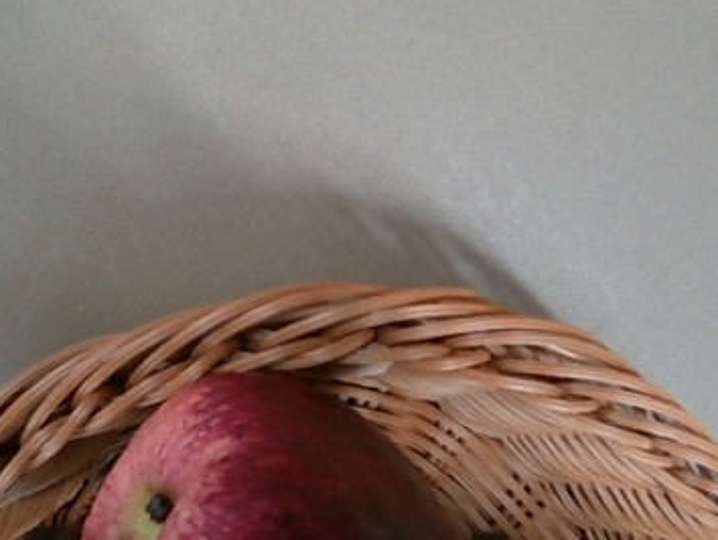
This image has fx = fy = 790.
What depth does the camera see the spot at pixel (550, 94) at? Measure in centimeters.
22.5 cm.
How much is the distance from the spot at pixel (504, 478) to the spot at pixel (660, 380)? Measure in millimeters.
61 mm.
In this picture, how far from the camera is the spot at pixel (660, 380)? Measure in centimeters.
25.4 cm.
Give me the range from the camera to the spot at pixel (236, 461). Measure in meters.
0.129 m.
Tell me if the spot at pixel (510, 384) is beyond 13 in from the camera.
No.
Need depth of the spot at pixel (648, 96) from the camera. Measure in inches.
9.1 in.
